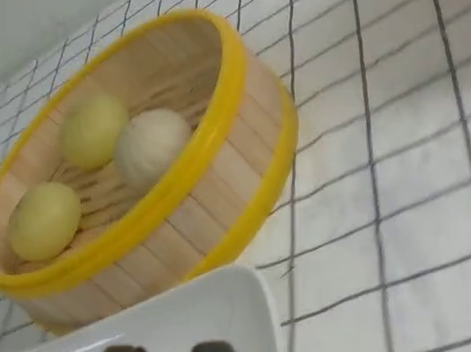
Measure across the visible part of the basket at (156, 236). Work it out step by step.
Real size ≈ 19.9 cm
Opposite edges: (10, 298), (265, 65)
Size in pixels = √((265 - 10)² + (298 - 65)²) = 345 px
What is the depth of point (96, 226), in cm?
51.1
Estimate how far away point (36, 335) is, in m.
0.535
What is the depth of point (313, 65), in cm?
51.3
